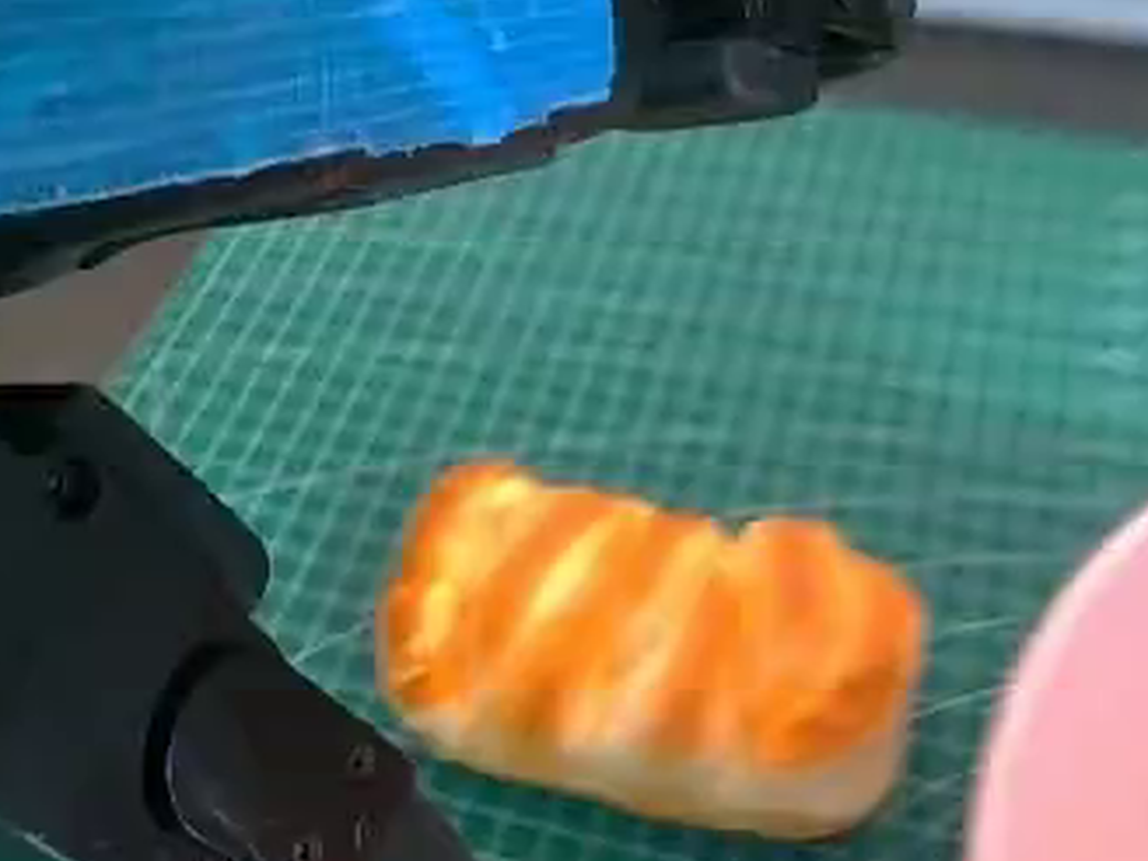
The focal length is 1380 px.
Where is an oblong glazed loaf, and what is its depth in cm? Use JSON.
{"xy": [659, 642], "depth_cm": 26.4}
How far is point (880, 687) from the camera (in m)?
0.260
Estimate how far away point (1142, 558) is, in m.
0.207
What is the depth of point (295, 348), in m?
0.373
